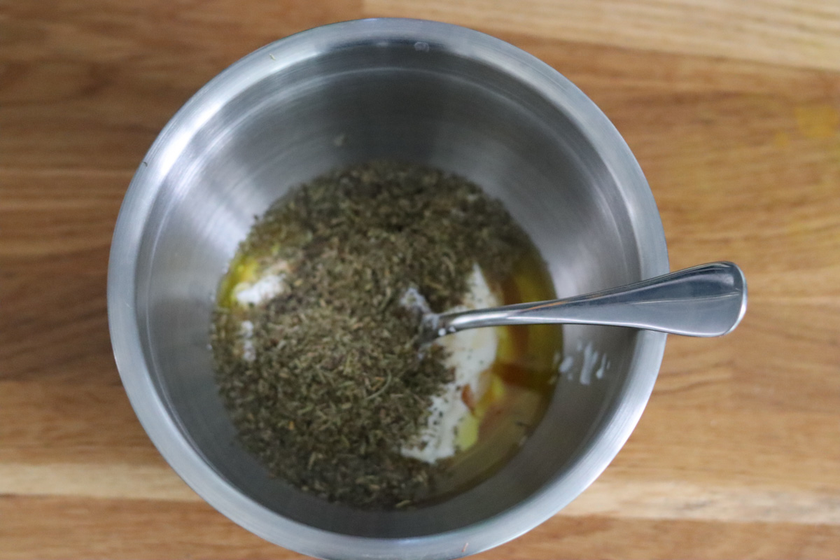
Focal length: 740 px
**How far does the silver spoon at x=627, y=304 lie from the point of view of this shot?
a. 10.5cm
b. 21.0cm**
b

